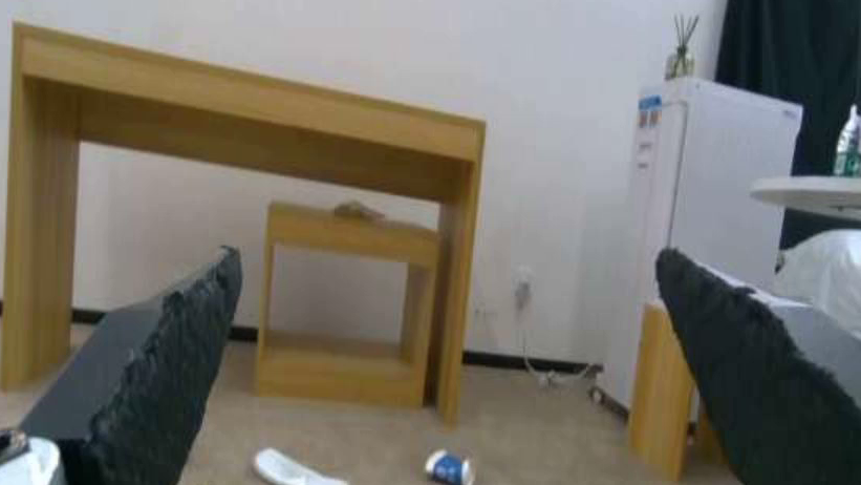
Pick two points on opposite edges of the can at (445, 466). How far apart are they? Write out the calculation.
Actual size: about 12.6 cm
Opposite edges: (427, 461), (474, 476)
Apparent size = sqrt((474 - 427)^2 + (476 - 461)^2) = 49 px
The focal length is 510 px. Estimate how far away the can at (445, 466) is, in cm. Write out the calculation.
Depth = focal length * actual size / apparent size = 510 * 12.6 / 49 = 131.1 cm
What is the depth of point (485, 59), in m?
2.225
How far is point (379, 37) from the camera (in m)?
2.122
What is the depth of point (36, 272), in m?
1.498
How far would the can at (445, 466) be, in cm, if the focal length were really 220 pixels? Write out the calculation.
Depth = focal length * actual size / apparent size = 220 * 12.6 / 49 = 56.6 cm
